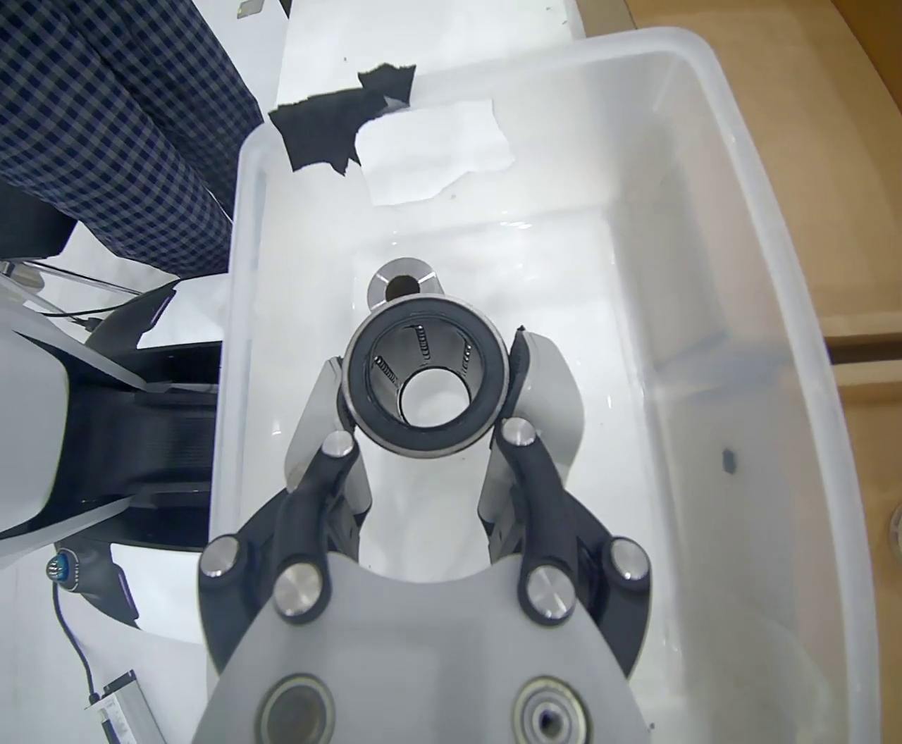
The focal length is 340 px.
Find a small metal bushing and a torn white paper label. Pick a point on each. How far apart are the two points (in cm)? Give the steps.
Small metal bushing: at (404, 282), depth ~ 17.0 cm
Torn white paper label: at (430, 151), depth ~ 16.0 cm
Offset in the image plane ~ 6.4 cm
Depth offset = 17.0 - 16.0 = 1.0 cm
Distance = sqrt(offset in the image plane**2 + depth offset**2) = sqrt(6.4**2 + 1.0**2) = 6.5 cm
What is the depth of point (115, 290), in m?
0.79
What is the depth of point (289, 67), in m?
0.30
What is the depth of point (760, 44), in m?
0.20
